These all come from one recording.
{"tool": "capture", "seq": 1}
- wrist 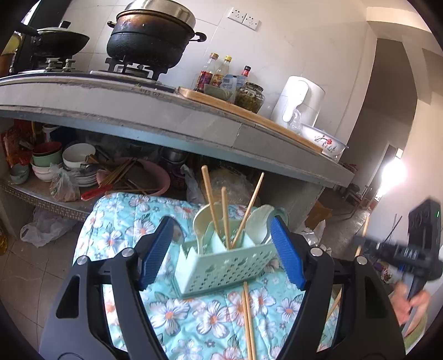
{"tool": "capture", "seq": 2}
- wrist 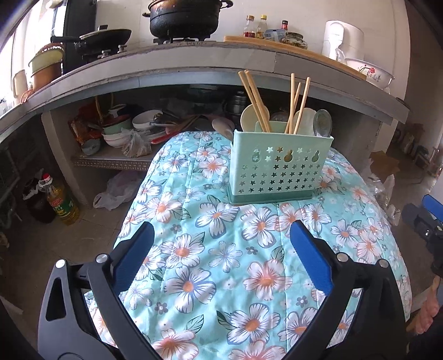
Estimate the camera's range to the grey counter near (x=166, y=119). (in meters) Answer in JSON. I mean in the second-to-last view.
{"result_m": 0.30}
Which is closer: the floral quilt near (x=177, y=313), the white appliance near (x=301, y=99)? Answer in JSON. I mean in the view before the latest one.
{"result": "floral quilt"}
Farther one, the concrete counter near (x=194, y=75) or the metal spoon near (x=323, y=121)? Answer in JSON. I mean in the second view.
{"result": "concrete counter"}
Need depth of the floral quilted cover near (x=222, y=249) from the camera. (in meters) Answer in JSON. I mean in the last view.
{"result_m": 0.24}
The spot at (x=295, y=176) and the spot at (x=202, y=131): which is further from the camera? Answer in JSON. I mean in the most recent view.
{"result": "spot at (x=202, y=131)"}
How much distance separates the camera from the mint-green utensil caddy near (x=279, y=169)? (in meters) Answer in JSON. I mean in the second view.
{"result_m": 0.28}
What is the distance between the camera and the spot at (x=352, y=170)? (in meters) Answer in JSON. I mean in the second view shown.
{"result_m": 0.41}
